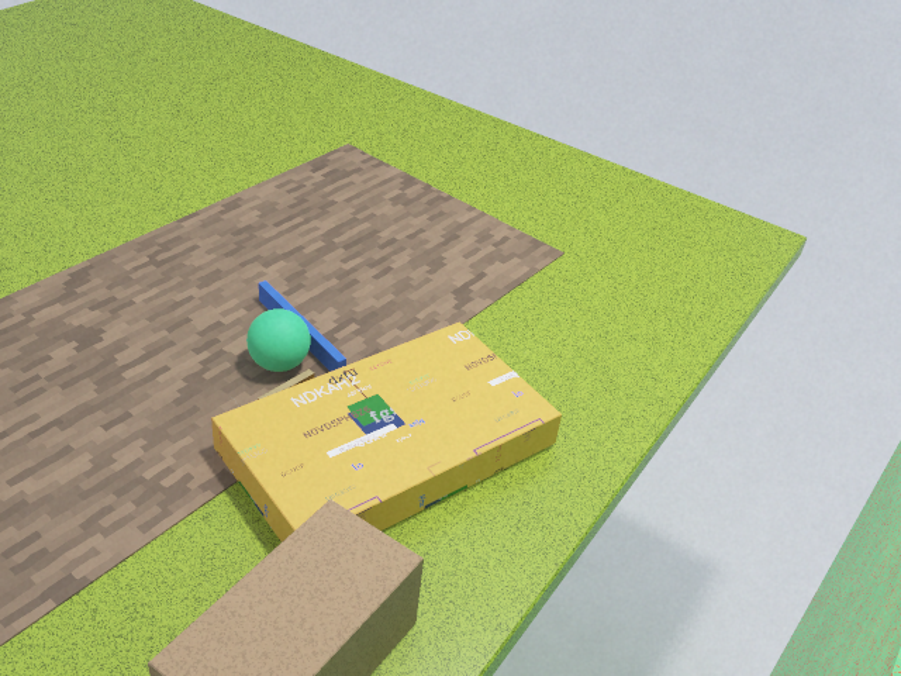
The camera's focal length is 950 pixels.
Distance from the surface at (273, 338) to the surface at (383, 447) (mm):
146
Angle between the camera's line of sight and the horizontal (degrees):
39
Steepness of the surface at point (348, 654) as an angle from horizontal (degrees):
90
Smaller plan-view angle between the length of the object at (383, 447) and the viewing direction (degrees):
49
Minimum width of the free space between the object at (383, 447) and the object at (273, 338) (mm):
37
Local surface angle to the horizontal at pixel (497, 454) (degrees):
89
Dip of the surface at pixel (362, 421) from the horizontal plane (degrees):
0
